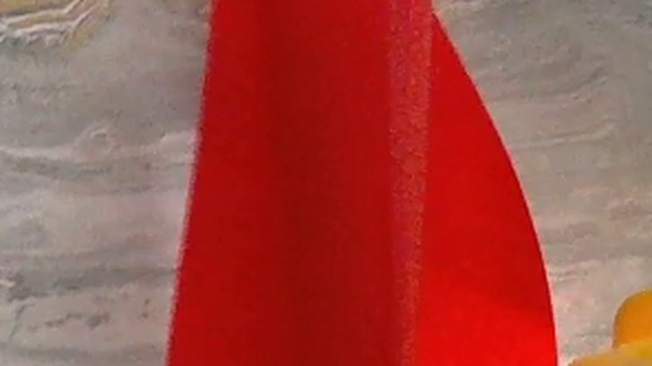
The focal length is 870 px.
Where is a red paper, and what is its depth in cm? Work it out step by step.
Pixel: (362, 307)
Opposite edges: (194, 171), (514, 171)
Apparent size = 514 - 194 = 320 px
Actual size ~ 5.1 cm
Depth = focal length * actual size / apparent size = 870 * 5.1 / 320 = 13.9 cm
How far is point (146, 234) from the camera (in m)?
0.127
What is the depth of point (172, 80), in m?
0.128
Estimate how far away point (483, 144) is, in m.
0.140
